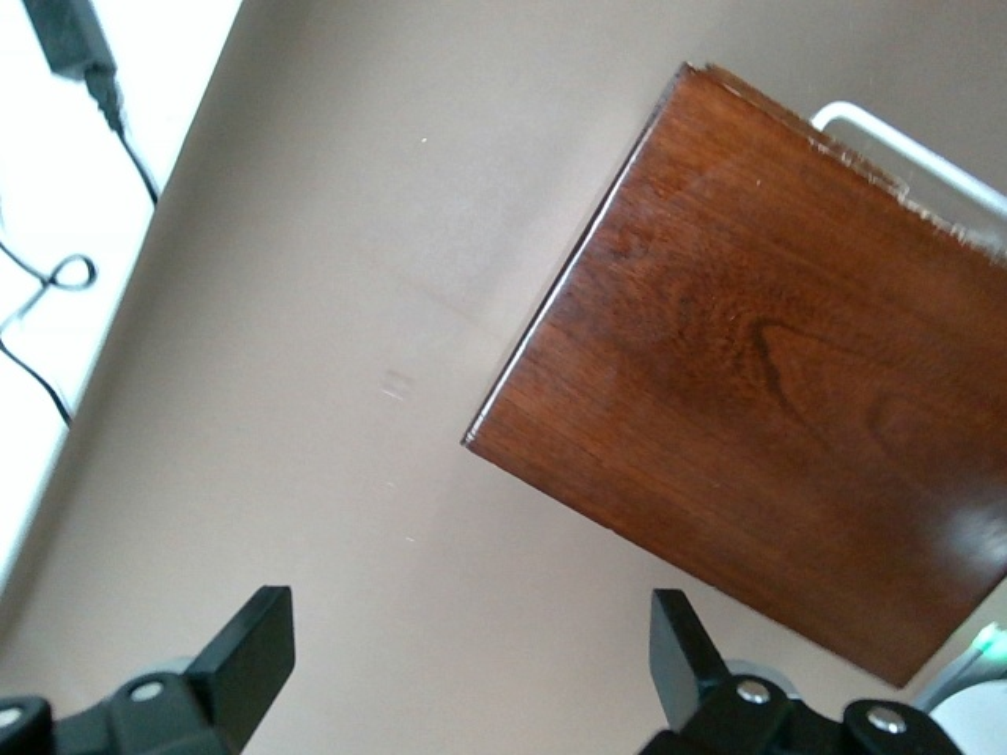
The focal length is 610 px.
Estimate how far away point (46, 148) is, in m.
0.56
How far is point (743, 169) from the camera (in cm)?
33.8
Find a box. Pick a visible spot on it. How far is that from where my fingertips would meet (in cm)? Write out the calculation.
Where the fingertips would meet: pixel (470, 614), depth ≈ 16.4 cm
Box: pixel (756, 364), depth ≈ 36.2 cm
Forward = object depth − fingertip depth = 36.2 − 16.4 = 19.8 cm
Right of the fingertips ≈ 15.8 cm
Down from the fingertips ≈ -7.4 cm
Distance = √(forward² + right² + down²) = √(19.8² + 15.8² + (-7.4)²) = 26.4 cm
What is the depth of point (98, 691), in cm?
71.5
